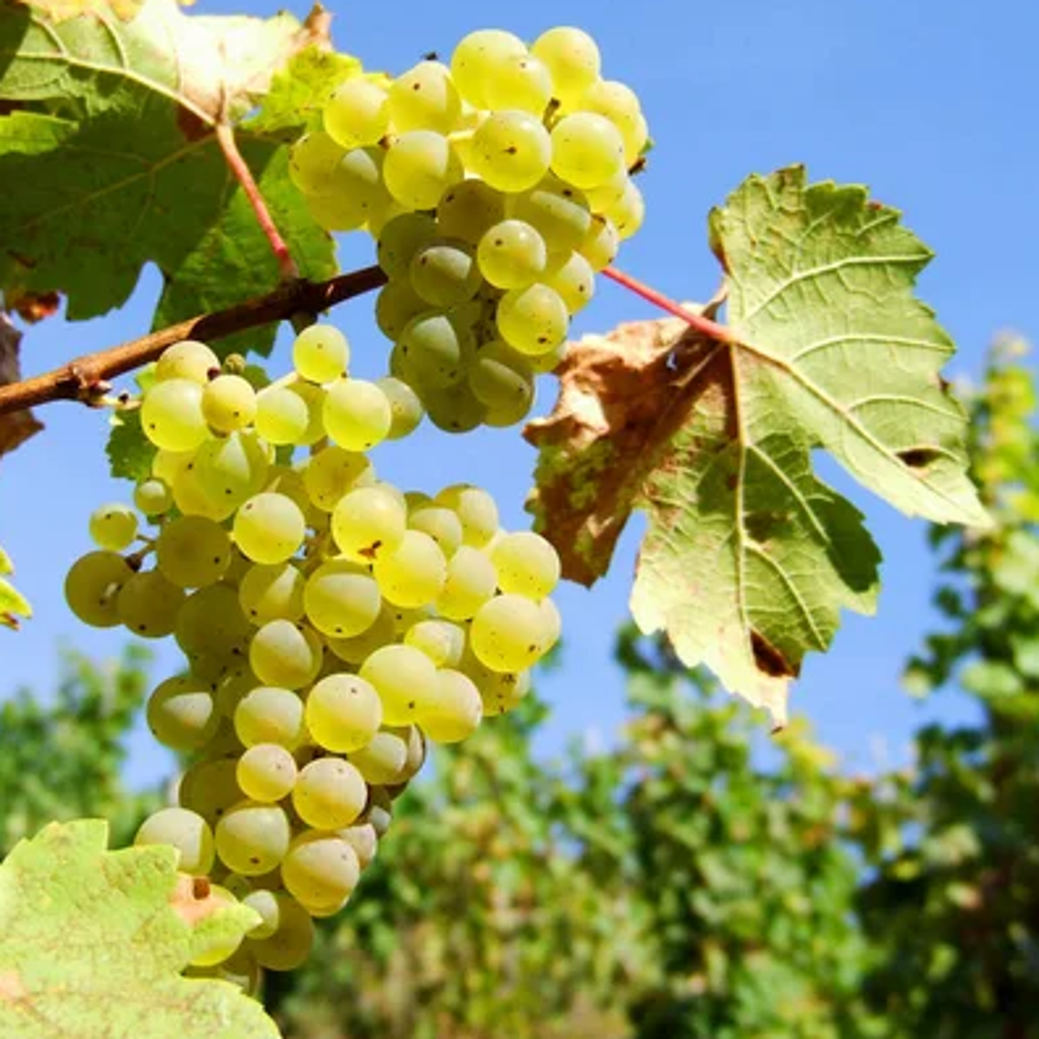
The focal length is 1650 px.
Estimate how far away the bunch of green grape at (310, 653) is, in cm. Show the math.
Opposite edges: (547, 539), (197, 964)
True span ≈ 10.0 cm
Span in the image = √((547 - 197)² + (964 - 539)²) = 551 px
Depth = focal length · true span / span in the image = 1650 · 10.0 / 551 = 29.9 cm
